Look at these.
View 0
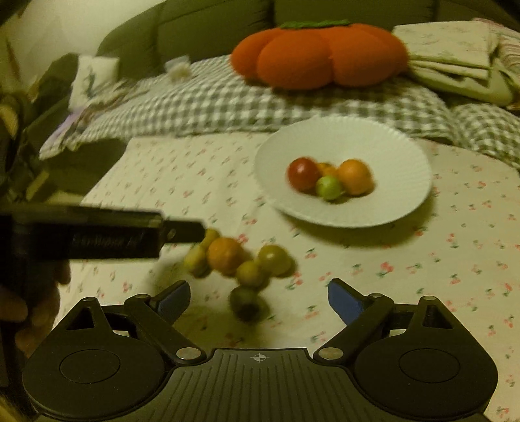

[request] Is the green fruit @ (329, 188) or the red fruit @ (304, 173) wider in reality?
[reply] the red fruit
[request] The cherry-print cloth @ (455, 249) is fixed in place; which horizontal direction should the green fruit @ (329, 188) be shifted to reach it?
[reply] right
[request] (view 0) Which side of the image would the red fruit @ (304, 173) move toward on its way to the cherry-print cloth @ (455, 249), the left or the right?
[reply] right
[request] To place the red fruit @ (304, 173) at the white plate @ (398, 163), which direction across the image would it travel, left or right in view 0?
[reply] right
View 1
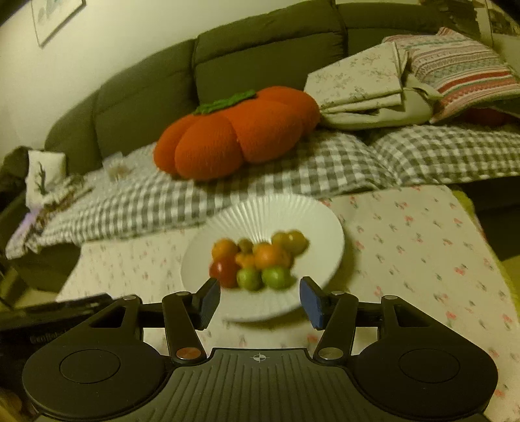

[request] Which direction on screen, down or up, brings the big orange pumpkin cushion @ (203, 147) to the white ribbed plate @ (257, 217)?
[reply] down
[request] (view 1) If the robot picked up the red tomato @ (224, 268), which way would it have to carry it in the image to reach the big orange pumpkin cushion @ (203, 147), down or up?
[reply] up
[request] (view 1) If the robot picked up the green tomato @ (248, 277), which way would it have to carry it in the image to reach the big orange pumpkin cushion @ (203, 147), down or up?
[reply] up
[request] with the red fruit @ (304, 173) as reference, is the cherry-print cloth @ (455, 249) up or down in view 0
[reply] down
